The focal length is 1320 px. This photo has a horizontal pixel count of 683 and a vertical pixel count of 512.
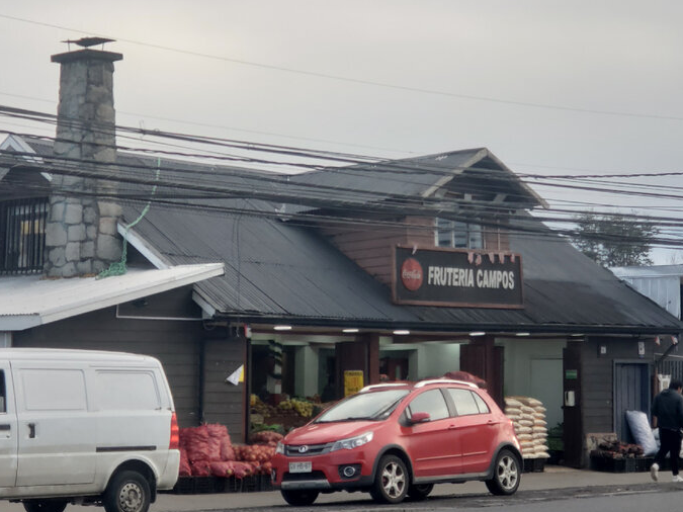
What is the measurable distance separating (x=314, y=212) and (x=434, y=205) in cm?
268

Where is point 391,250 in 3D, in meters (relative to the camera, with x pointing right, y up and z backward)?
(0.97, 0.11, -25.93)

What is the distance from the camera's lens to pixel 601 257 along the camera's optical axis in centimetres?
7230

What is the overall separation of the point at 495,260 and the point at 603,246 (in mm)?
46812

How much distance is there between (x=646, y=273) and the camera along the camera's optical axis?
31.7 metres

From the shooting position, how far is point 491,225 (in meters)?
27.1

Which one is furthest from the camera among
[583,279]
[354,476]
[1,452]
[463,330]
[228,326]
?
[583,279]

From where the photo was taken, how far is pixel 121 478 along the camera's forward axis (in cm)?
1569

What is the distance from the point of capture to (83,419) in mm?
15506

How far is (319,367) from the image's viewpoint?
27566mm

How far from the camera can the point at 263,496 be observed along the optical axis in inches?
798

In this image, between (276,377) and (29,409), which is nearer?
(29,409)

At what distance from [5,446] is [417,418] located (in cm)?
646

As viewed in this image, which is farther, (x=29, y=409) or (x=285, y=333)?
(x=285, y=333)

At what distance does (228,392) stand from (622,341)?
36.3ft

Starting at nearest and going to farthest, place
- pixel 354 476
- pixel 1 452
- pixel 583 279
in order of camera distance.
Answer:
pixel 1 452
pixel 354 476
pixel 583 279

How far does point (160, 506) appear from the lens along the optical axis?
59.4ft

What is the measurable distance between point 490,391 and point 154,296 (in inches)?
349

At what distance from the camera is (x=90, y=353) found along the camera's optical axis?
16043 mm

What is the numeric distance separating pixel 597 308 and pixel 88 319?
44.1 feet

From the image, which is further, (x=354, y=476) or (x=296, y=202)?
(x=296, y=202)

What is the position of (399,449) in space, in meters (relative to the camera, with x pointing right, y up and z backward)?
(0.81, -2.72, -18.58)

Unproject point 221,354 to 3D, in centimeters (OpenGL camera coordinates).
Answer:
(-199, -164, -2177)
